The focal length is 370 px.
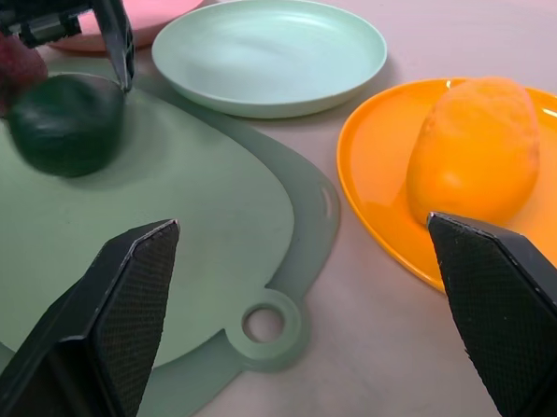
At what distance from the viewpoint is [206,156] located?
0.238 m

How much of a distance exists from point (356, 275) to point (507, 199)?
7.9 centimetres

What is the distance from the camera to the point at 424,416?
0.472ft

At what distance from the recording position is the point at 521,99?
19.5cm

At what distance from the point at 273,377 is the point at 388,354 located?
0.051m

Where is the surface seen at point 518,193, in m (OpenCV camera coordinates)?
(0.114, -0.007, 0.176)

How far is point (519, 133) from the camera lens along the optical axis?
180 millimetres

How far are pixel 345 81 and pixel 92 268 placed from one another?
0.268 m

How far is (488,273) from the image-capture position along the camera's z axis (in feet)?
0.247

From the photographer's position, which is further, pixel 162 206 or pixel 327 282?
pixel 162 206

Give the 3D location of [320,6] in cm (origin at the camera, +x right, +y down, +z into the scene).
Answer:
(4.0, -19.6, 35.5)

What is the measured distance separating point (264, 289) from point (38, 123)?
0.477ft

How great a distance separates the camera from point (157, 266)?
0.274ft

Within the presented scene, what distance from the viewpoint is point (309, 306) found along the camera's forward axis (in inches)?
6.81

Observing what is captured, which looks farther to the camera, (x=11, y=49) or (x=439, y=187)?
(x=11, y=49)

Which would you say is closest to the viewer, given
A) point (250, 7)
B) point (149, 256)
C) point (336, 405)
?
point (149, 256)

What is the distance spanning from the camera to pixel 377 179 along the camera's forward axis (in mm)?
219

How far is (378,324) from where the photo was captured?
0.169 metres

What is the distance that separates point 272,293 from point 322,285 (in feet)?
0.086

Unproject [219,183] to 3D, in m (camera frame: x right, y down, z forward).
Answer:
(-0.036, -0.015, 0.222)

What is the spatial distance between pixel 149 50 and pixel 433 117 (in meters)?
0.257

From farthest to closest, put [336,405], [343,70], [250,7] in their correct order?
[250,7]
[343,70]
[336,405]

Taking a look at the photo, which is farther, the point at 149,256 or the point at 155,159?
the point at 155,159
